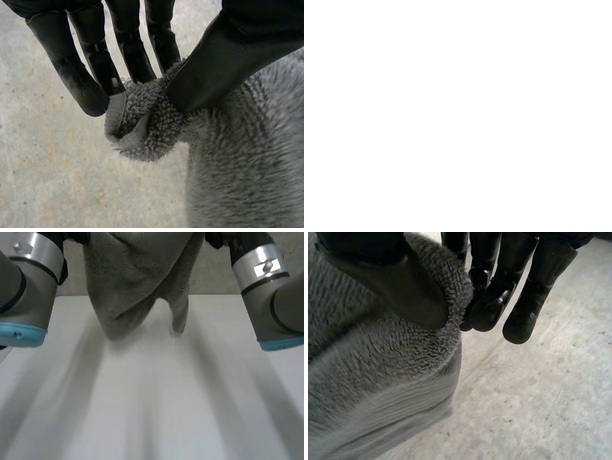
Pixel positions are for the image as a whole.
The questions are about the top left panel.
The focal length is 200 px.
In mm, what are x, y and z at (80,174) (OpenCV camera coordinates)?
(-207, 175, 560)

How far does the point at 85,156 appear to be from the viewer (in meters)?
0.579

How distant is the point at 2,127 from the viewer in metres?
0.582

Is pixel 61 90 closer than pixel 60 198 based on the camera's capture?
No

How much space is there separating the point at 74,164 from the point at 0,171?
202mm

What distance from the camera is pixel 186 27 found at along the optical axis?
80.2 cm

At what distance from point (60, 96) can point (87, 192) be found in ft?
1.034

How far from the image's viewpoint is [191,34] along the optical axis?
79.2cm

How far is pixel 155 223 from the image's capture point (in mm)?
536

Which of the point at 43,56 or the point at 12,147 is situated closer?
the point at 12,147

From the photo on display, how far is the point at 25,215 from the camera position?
512 millimetres

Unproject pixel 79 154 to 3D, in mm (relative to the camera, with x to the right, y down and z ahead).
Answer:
(-216, 122, 578)

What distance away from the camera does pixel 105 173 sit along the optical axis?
0.568 m

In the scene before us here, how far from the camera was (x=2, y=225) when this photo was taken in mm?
501

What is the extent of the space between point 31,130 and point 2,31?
15.57 inches

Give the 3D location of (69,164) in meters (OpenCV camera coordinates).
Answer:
(-0.243, 0.148, 0.566)

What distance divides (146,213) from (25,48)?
680mm

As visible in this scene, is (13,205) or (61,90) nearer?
(13,205)

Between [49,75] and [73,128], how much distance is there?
0.686ft

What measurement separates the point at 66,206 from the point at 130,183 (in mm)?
183

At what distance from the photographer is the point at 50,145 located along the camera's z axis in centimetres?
57.9
